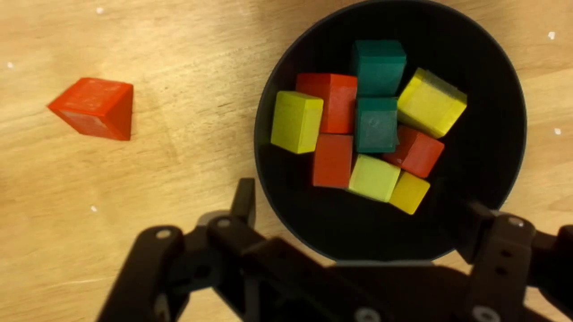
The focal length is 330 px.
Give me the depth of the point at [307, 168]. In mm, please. The camera is 269 mm from the point at [307, 168].
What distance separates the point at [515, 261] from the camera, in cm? Around 8.8 cm.
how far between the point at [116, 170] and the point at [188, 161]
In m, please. Best guess: 0.061 m.
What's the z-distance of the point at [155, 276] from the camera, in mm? Maybe 87 mm.
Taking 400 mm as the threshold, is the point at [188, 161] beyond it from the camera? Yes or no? No
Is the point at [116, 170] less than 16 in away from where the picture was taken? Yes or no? Yes
